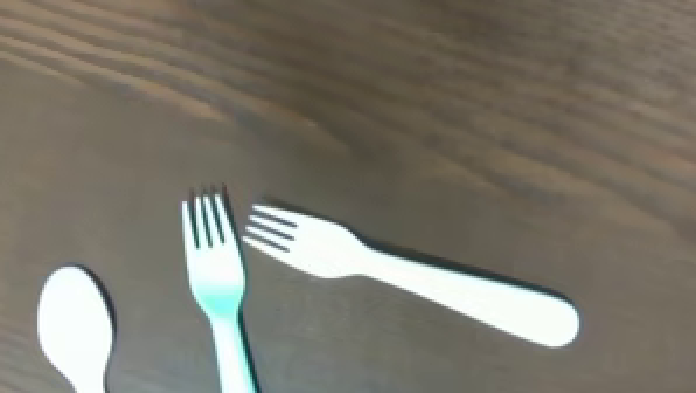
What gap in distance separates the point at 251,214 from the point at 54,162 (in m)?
0.10

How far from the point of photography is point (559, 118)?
38.5 centimetres

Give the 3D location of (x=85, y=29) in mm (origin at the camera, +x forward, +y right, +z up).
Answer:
(374, -133, 84)

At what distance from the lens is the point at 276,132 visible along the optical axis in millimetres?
372

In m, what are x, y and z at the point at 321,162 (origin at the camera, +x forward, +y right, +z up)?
(0.371, -0.014, 0.016)

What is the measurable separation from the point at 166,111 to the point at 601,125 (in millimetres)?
213

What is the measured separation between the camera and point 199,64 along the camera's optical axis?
37.6 cm

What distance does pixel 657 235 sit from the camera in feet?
1.24

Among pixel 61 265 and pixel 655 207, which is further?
pixel 655 207

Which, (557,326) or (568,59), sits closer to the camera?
(557,326)

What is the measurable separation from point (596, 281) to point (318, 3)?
19.2 cm

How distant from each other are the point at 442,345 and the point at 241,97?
0.505ft

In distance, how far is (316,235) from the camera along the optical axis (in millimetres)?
361

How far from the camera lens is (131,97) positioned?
0.37m

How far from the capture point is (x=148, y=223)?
35.9 cm

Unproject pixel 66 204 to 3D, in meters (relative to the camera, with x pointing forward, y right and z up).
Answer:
(0.357, -0.137, -0.004)

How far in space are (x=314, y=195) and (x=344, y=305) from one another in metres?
0.06

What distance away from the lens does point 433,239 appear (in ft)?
1.21

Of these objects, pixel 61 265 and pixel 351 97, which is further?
pixel 351 97

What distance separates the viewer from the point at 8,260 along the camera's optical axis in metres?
0.35

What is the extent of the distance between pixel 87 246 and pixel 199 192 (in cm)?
6.0
